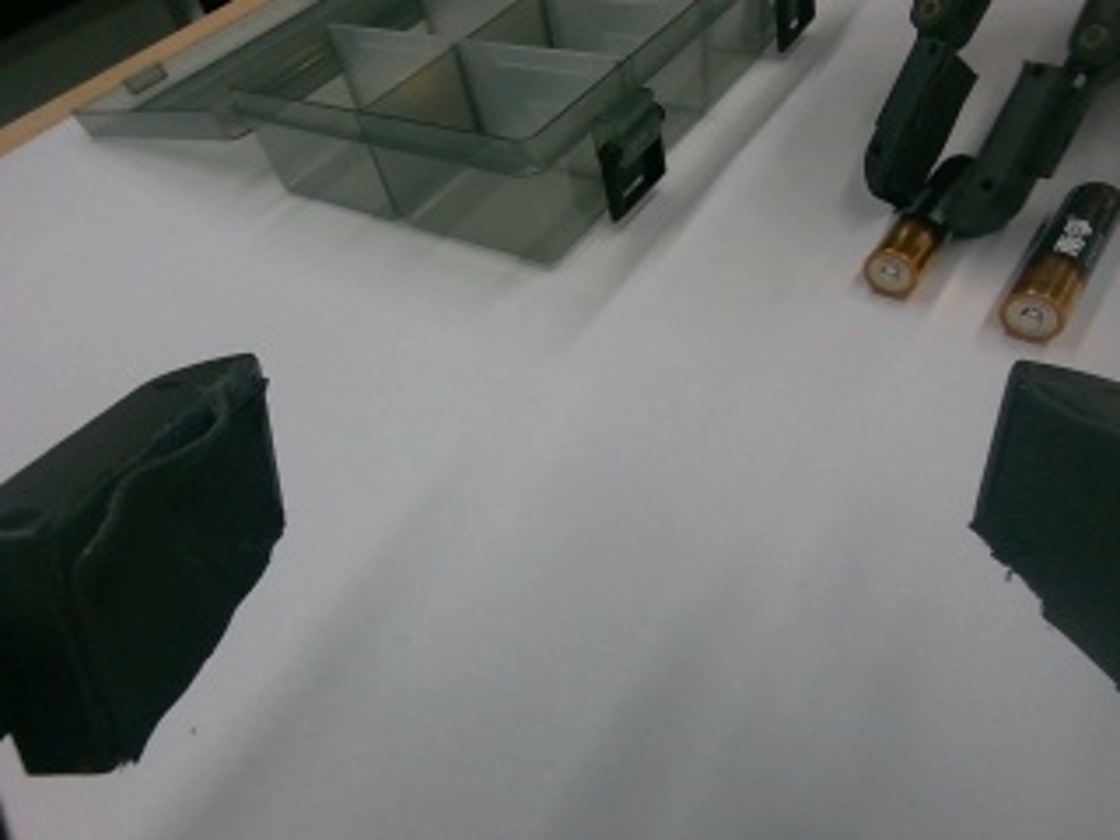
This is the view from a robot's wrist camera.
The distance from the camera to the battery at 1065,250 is 18.1 cm.
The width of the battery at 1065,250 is 1.5 cm.
